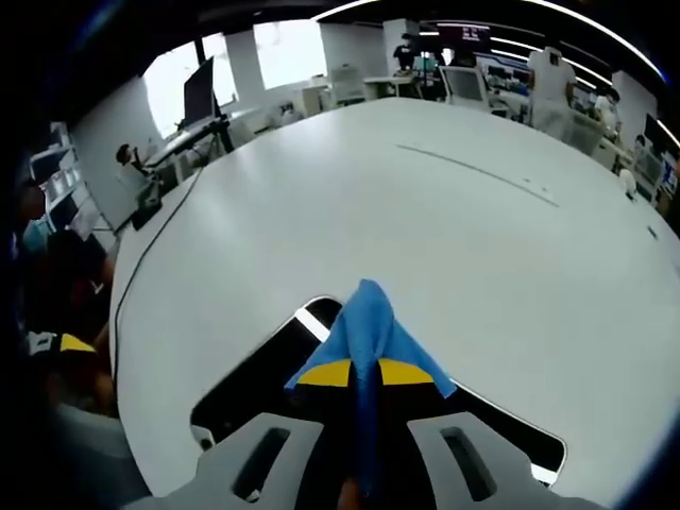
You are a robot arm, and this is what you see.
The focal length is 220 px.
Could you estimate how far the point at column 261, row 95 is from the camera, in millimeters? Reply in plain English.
The image puts the point at column 261, row 95 at a depth of 3384 mm.
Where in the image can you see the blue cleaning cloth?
column 367, row 324
